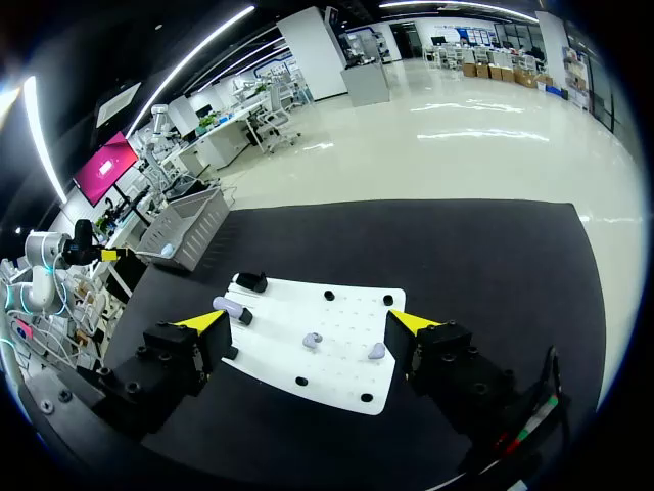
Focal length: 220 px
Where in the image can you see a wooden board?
Not in this picture
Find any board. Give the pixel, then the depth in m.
(337, 306), 0.28 metres
